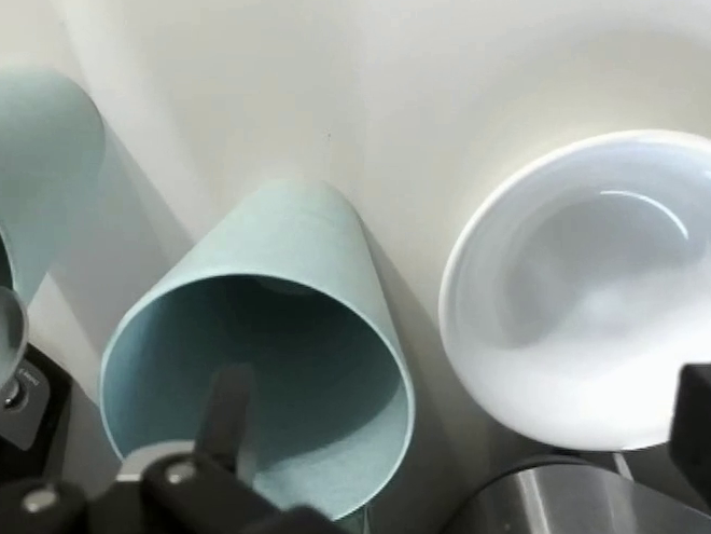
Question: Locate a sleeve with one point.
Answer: This image doesn't seem to have a sleeve in it.

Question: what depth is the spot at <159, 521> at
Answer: 10.7 cm.

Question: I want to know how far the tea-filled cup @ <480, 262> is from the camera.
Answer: There isn't a tea-filled cup in this view.

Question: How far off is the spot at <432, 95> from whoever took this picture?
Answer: 30.8 cm.

